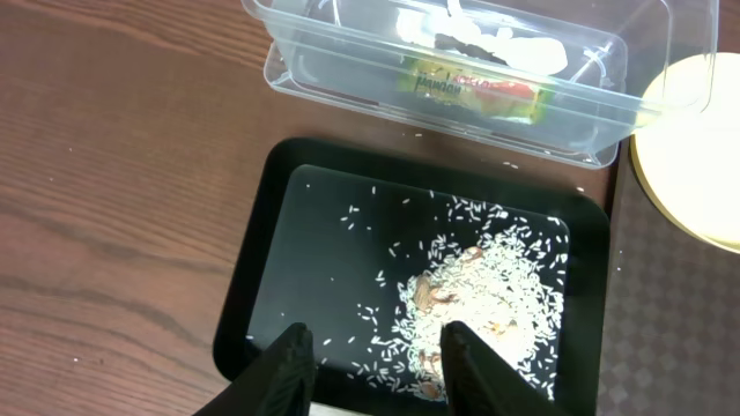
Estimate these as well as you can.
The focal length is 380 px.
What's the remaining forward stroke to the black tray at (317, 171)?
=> about 24.0 centimeters
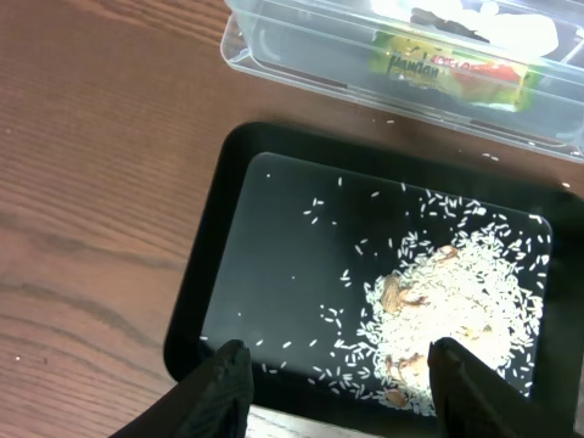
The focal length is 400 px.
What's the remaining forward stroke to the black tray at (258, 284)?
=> about 17.8 centimeters
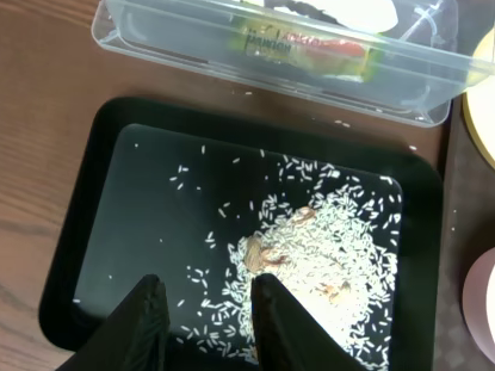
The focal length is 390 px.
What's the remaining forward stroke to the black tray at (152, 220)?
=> about 19.2 centimeters
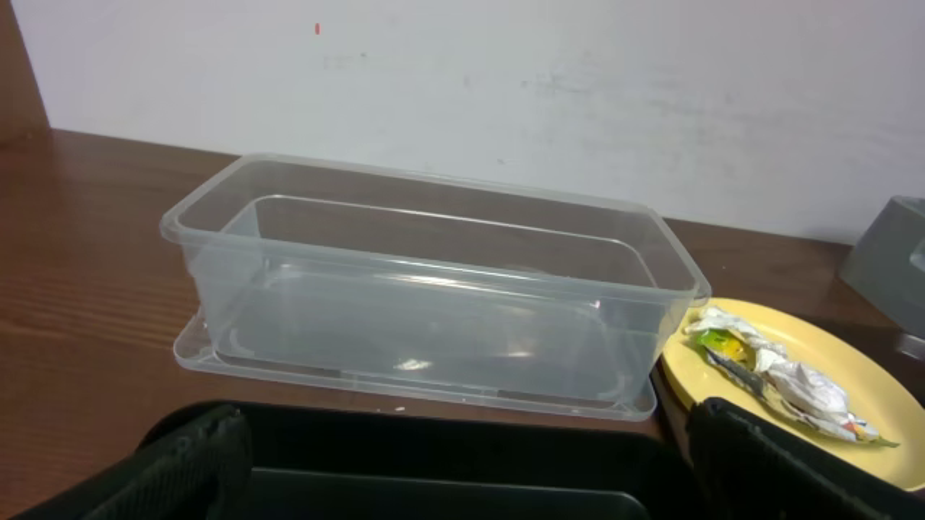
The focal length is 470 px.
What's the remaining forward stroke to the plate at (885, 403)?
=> about 19.0 centimeters
